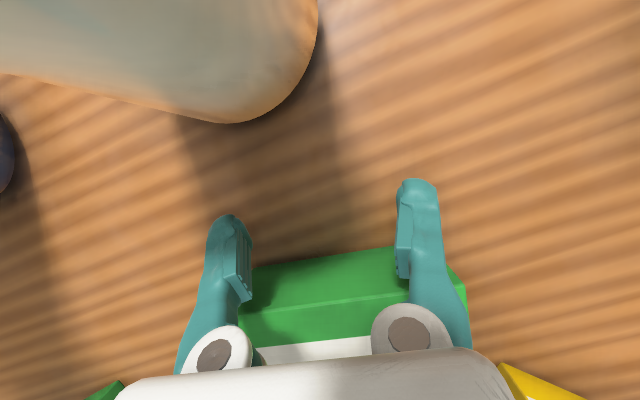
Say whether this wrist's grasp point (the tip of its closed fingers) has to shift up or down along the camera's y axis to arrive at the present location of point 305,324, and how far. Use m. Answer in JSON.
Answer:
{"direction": "down", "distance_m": 0.048}

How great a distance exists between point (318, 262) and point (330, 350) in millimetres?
48

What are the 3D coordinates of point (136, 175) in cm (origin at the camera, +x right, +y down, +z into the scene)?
(-11.6, -1.6, 15.8)

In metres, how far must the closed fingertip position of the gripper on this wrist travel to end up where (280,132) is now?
0.06

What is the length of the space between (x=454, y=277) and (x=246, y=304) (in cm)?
9.4

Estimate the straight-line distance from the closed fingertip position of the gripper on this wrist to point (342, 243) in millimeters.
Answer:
39

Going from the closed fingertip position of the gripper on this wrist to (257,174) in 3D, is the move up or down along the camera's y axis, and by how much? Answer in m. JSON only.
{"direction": "up", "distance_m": 0.022}

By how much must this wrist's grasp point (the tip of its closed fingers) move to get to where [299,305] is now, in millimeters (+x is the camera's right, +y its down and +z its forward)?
(-9, 39, -13)

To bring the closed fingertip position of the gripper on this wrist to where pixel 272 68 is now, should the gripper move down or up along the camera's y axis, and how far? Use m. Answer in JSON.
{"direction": "up", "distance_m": 0.056}

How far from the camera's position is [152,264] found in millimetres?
171

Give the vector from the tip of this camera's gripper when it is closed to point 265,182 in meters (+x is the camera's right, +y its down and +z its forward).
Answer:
(-0.033, -0.018, 0.028)

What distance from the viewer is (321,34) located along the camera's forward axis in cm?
13.1

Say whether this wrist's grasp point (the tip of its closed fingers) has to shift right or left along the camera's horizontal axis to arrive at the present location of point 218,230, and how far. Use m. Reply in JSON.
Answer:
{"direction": "left", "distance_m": 0.045}

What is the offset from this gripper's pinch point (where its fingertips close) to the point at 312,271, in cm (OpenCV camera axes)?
(-0.4, 3.3, 1.6)

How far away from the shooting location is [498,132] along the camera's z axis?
0.13 m

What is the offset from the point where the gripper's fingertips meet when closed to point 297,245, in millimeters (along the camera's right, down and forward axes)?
(-14, 21, 34)

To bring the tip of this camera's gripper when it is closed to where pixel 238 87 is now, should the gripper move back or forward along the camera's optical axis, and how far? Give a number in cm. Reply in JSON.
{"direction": "back", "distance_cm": 3.6}

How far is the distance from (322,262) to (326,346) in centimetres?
4.6

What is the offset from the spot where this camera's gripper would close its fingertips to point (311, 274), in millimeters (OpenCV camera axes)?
(-4, 33, 12)

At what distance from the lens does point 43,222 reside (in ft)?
0.57
